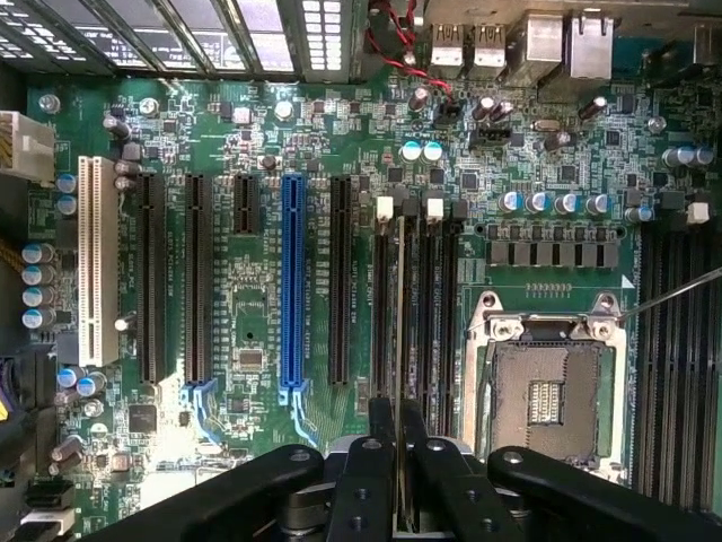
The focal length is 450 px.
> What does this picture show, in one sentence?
It shows a top-down view of a green computer motherboard inside a case, with a black robotic gripper reaching over it from the bottom.
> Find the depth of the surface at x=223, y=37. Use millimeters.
174 mm
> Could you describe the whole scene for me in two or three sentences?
A green computer circuit board fills the view, with long black, blue and cream expansion slots on the left and a metal-framed processor socket on the right, with banks of memory slots on either side of it. Metal ports and a slotted metal panel run along the top edge. Black gripper fingers reach in from the bottom with a thin, flat piece between them.
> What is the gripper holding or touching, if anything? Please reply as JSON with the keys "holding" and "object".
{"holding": true, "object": "a thin, flat piece seen edge-on, like a narrow board"}
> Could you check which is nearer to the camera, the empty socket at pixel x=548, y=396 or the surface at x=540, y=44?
the surface at x=540, y=44
